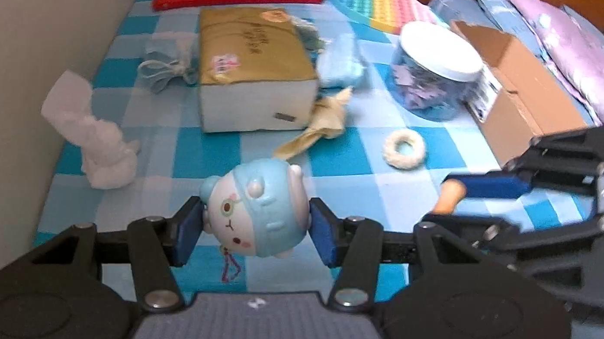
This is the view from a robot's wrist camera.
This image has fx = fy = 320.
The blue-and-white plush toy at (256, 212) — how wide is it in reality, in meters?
Maybe 0.045 meters.
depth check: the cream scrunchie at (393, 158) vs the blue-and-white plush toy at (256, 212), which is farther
Probably the cream scrunchie.
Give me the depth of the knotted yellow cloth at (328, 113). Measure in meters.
Looks like 0.274 meters.
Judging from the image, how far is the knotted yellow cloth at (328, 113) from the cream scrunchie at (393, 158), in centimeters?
It comes to 7.0 centimeters.
